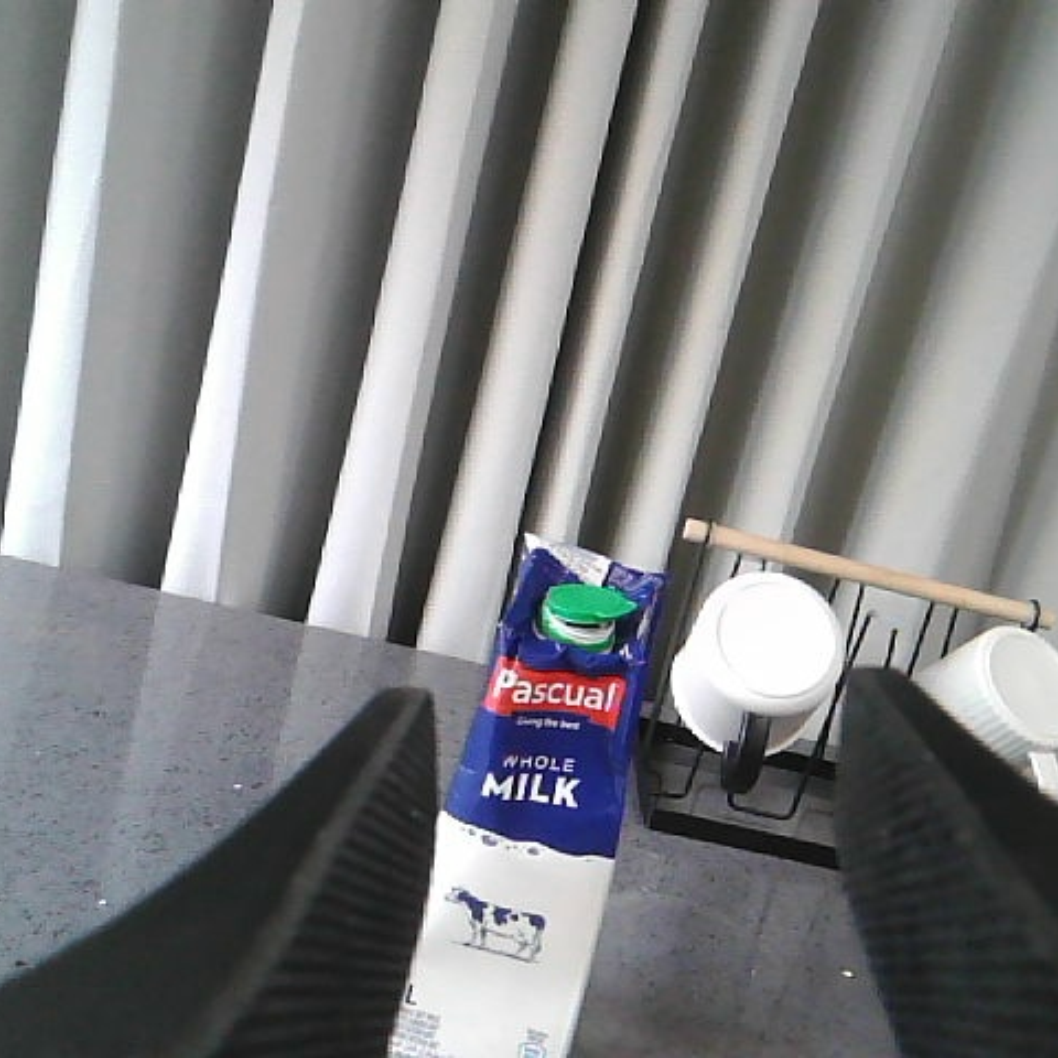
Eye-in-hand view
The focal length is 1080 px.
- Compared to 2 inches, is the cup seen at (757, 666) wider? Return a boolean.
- true
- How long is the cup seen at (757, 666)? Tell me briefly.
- That's around 4.6 inches.
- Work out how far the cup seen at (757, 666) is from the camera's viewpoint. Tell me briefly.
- 24.1 inches from the camera.
